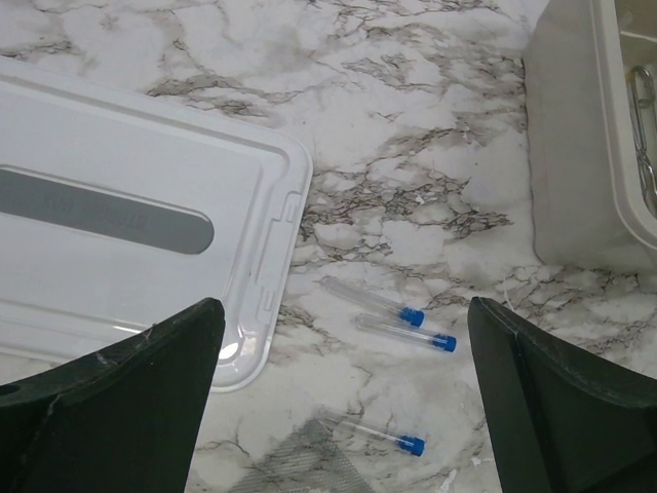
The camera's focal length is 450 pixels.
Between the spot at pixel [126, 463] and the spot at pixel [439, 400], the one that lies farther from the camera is the spot at pixel [439, 400].
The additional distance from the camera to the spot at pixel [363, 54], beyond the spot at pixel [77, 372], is 34.5 cm.
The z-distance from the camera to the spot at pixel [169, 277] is 33.8 cm.
